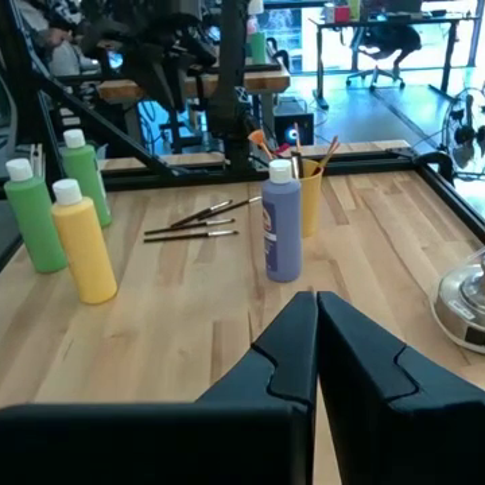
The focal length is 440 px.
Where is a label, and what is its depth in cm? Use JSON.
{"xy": [271, 241], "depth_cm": 56.9}
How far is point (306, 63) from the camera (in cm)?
433.4
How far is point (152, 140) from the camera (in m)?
2.049
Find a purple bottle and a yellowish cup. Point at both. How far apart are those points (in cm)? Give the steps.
Purple bottle: pixel (282, 200), depth ≈ 52.8 cm
Yellowish cup: pixel (313, 194), depth ≈ 65.1 cm
Gap across the image ≈ 5.0 cm
Depth gap = 65.1 − 52.8 = 12.3 cm
Straight-line distance = √(gap across the image² + depth gap²) = √(5.0² + 12.3²) = 13.3 cm
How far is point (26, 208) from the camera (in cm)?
57.7
